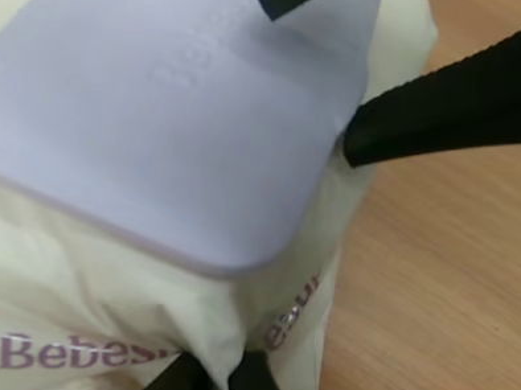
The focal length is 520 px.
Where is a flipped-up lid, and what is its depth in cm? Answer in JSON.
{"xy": [140, 98], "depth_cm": 10.7}
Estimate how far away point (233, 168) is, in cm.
10.5
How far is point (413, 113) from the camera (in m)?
0.11
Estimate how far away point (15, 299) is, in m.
0.11
